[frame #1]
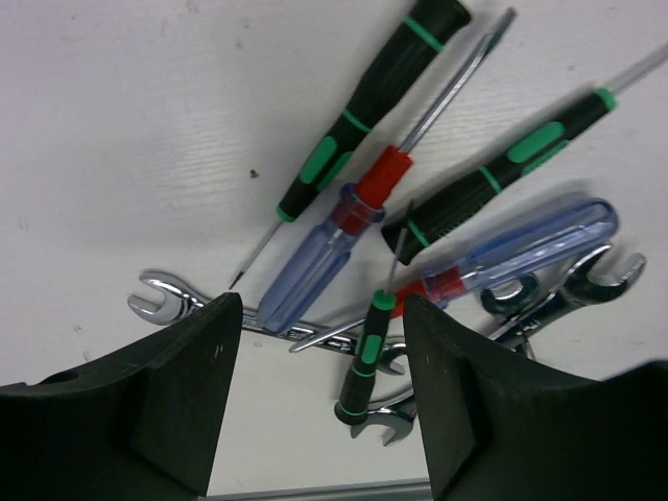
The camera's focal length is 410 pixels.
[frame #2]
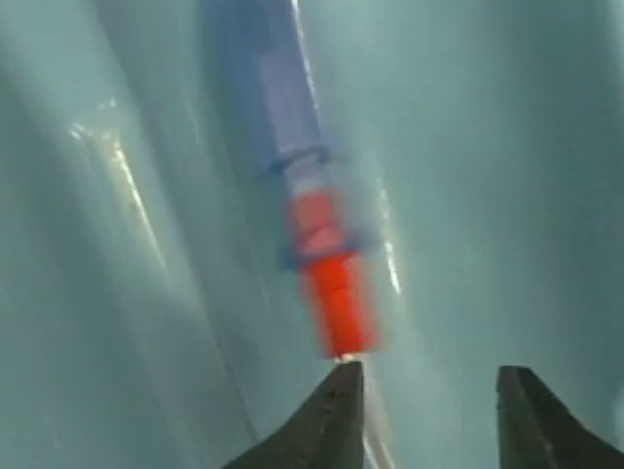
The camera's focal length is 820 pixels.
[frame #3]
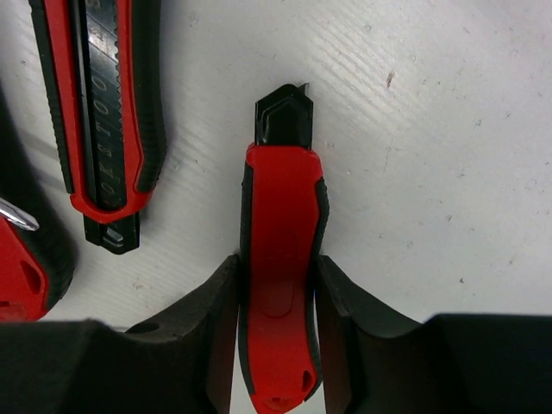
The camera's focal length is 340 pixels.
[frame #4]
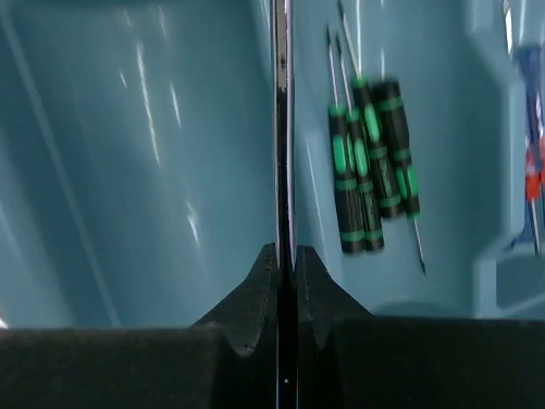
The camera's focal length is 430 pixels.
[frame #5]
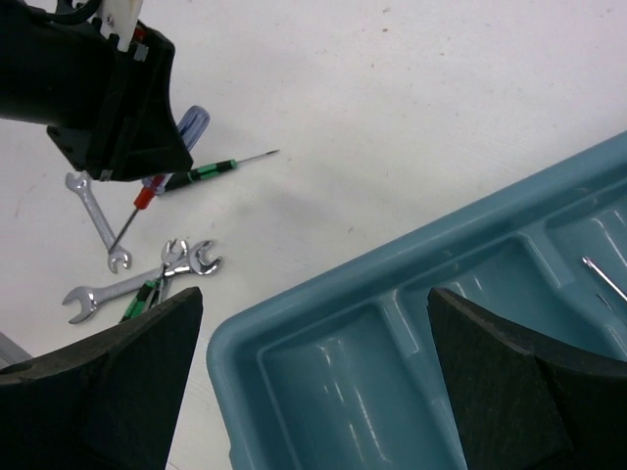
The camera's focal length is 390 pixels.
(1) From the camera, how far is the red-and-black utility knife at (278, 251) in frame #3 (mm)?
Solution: about 129 mm
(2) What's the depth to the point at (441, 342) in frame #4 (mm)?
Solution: about 33 mm
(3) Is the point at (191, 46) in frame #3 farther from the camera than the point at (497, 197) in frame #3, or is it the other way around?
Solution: the point at (497, 197) in frame #3
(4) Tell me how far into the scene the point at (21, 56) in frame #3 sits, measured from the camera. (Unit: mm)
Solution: about 107 mm
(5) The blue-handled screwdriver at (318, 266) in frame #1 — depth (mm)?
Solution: about 173 mm
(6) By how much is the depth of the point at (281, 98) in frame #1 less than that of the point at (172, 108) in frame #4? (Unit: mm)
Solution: 88 mm
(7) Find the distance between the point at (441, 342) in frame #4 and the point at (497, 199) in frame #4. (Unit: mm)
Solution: about 248 mm
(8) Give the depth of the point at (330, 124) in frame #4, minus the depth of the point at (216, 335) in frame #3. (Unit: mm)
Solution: 180 mm
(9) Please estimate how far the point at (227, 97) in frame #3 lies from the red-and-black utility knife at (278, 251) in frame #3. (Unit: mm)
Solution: about 59 mm
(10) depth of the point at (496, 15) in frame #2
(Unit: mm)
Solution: about 202 mm
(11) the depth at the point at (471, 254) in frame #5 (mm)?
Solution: about 294 mm
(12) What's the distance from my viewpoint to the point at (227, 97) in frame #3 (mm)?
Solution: about 118 mm
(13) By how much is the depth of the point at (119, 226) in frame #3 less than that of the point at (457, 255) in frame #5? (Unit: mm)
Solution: 160 mm
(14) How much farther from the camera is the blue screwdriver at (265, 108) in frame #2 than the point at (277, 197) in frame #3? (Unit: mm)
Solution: 74 mm
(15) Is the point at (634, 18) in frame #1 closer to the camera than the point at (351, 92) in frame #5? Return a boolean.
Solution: true
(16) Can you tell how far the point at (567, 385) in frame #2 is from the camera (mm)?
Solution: about 230 mm
